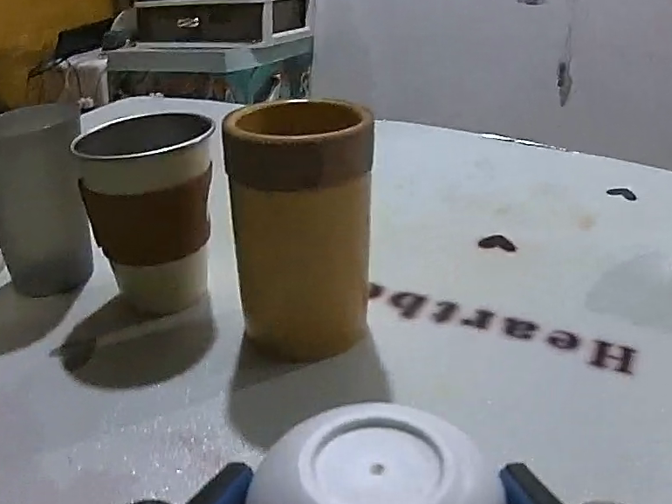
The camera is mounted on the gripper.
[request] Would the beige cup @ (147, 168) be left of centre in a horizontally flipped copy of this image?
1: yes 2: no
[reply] 2: no
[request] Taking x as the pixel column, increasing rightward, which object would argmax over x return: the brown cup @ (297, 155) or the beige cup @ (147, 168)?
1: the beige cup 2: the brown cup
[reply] 2: the brown cup
